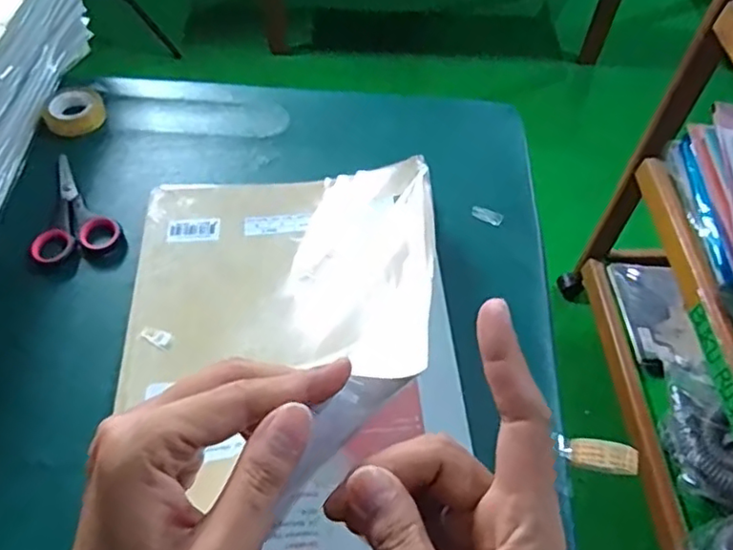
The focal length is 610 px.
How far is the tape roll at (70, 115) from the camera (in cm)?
51.4
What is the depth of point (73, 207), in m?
0.459
